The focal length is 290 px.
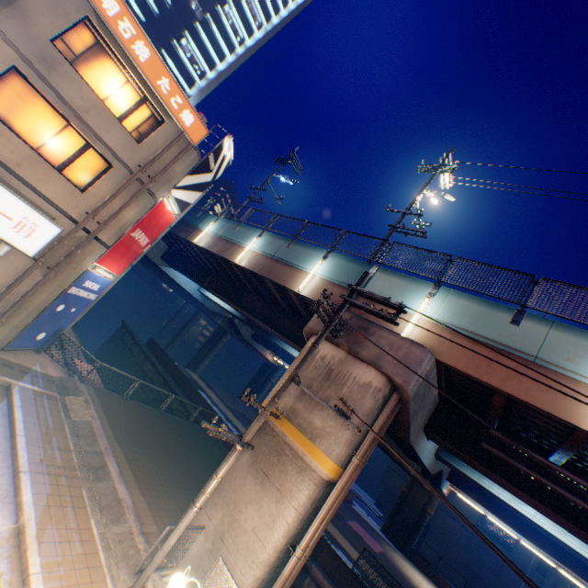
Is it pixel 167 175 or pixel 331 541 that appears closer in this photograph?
pixel 167 175

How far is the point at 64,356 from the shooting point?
15.2m

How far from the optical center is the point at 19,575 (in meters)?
5.88

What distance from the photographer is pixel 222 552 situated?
25.9ft

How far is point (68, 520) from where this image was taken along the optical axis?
292 inches

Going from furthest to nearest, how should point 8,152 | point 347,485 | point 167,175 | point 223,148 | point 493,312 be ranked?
1. point 223,148
2. point 167,175
3. point 8,152
4. point 493,312
5. point 347,485

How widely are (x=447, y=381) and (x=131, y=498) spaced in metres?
11.2

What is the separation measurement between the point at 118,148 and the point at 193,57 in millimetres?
34864

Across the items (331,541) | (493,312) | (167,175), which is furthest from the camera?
(331,541)

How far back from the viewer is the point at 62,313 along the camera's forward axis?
44.2 ft

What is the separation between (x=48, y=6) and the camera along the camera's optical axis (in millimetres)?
9359

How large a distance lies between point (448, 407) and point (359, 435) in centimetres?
500

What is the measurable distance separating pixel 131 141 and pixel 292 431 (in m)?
12.7

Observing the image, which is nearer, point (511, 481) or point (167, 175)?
point (511, 481)

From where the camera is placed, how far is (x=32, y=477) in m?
7.77

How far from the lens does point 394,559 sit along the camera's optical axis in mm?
24656

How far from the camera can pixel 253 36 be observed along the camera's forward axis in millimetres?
40781

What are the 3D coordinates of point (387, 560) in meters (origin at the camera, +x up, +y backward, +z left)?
(-20.82, -22.94, -7.28)

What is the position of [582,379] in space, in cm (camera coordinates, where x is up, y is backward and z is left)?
(-214, -732, -720)

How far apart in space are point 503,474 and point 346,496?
27.8m

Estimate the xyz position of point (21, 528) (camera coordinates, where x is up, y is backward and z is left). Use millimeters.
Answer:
(-5268, -6598, 6113)

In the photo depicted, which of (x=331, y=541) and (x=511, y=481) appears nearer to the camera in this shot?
(x=511, y=481)

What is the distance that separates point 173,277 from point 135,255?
14914 millimetres
